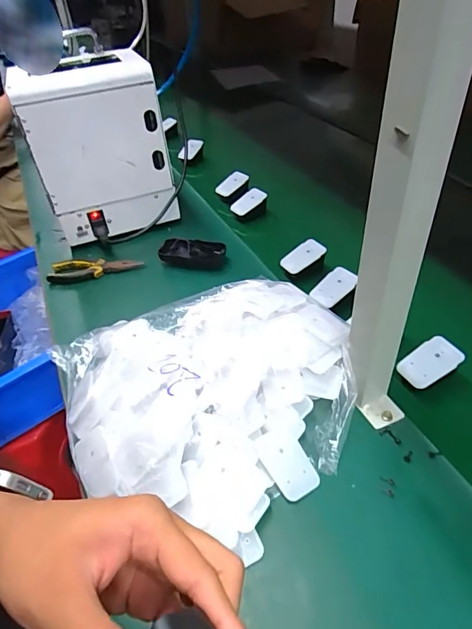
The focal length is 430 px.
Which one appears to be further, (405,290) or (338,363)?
(338,363)

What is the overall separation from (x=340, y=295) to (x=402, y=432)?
9.06 inches

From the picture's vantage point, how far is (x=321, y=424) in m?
0.462

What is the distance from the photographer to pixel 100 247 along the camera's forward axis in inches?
30.89

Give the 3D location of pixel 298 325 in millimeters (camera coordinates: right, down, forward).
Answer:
(76, 14, 523)

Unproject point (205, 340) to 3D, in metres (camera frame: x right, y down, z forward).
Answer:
(-0.037, 0.032, 0.519)

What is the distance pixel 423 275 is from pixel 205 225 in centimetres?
40.2

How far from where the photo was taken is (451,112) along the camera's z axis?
31.0 cm

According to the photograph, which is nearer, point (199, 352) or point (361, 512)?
point (361, 512)

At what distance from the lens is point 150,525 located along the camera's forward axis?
0.706 ft

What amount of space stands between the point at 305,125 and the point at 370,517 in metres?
1.535

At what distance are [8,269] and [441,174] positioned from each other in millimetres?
972

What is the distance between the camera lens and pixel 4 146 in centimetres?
134.2

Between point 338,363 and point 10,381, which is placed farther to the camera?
point 10,381

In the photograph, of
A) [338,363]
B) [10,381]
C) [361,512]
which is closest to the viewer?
[361,512]

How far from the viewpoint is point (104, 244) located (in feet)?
2.584

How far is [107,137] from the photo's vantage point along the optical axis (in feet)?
2.328

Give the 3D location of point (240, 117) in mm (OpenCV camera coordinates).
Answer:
(17, -823, 1797)

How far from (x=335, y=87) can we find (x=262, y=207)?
3.264 ft

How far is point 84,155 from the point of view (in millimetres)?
722

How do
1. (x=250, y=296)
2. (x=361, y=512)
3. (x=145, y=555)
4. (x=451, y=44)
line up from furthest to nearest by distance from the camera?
1. (x=250, y=296)
2. (x=361, y=512)
3. (x=451, y=44)
4. (x=145, y=555)

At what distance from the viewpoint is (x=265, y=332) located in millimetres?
515

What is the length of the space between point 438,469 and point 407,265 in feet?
0.681
